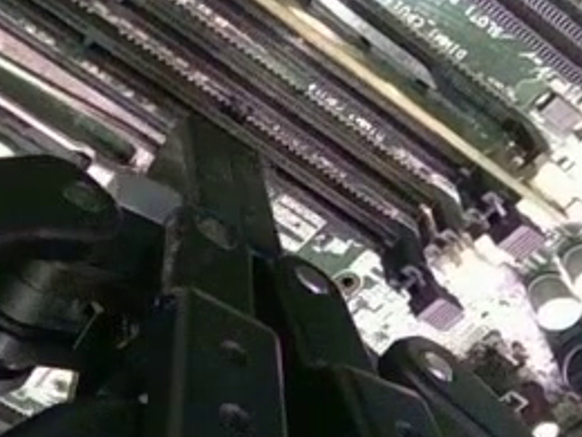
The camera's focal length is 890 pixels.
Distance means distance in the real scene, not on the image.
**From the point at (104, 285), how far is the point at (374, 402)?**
about 38 millimetres

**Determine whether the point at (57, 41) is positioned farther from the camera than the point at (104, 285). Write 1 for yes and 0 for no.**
1

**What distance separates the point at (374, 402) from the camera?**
about 101 millimetres

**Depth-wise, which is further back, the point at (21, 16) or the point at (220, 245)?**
the point at (21, 16)

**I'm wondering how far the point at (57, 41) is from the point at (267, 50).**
about 38 millimetres

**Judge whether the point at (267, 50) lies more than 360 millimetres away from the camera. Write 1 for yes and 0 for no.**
0

